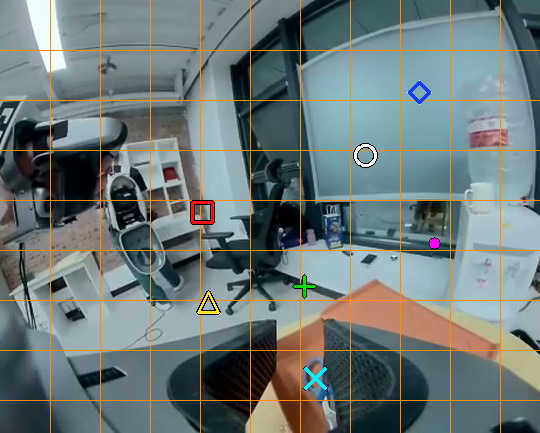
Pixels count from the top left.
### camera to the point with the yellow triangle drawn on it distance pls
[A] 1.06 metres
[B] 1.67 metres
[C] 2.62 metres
[B]

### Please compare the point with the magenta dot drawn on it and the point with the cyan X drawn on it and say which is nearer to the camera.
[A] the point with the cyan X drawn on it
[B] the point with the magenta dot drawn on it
[A]

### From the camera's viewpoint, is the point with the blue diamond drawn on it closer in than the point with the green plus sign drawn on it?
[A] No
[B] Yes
[B]

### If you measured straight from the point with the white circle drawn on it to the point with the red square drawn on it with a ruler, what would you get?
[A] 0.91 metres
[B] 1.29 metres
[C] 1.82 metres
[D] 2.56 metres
[D]

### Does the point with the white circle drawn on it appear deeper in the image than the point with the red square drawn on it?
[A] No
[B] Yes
[A]

